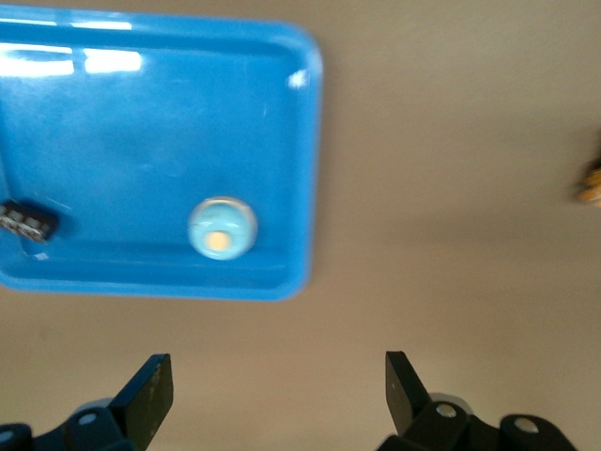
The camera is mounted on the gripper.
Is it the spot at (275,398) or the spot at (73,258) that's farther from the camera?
The spot at (275,398), it's more distant.

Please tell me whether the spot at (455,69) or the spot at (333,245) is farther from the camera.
The spot at (333,245), it's more distant.

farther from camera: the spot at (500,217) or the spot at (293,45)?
The spot at (500,217), it's more distant.

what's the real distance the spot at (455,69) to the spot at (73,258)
The distance is about 0.434 metres.

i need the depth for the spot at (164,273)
0.387 metres from the camera.

